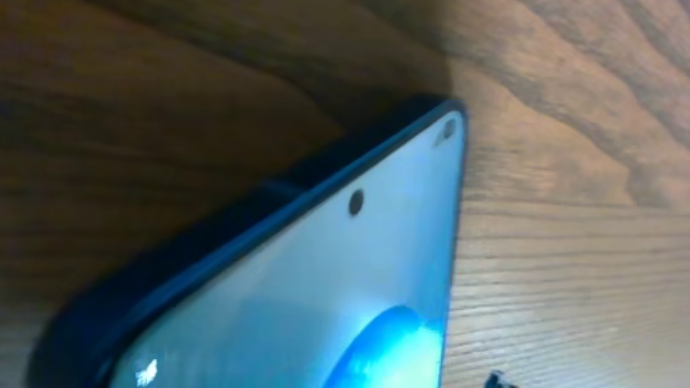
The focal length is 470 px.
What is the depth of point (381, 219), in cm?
8.0
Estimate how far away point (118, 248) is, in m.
0.069
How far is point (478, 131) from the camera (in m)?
0.096
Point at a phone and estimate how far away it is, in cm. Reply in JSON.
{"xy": [234, 372], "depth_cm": 7.1}
